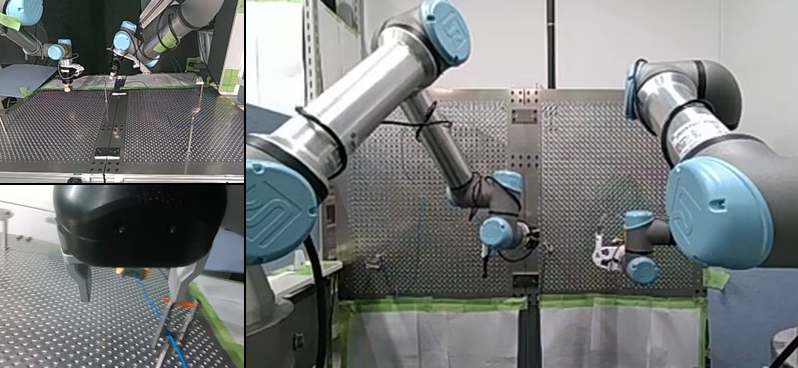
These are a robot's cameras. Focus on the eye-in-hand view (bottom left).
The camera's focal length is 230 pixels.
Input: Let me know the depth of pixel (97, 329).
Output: 42.2 centimetres
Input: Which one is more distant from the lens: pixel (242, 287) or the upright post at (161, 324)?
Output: pixel (242, 287)
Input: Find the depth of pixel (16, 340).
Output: 34.7 centimetres
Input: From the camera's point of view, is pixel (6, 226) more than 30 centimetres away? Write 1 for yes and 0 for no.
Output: 1
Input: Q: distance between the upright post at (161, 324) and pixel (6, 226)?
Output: 58.6 centimetres
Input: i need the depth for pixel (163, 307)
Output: 56.2 centimetres
